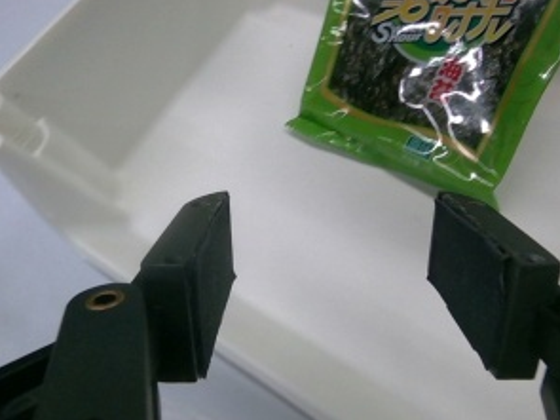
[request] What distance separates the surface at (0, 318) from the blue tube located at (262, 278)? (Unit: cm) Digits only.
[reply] not found
[request] 3 centimetres — is the surface at (175, 236) closer than that to the camera? Yes or no?
[reply] no
[request] Point to the green seaweed snack packet, then give the depth in cm.
[reply] (443, 73), 17.5 centimetres
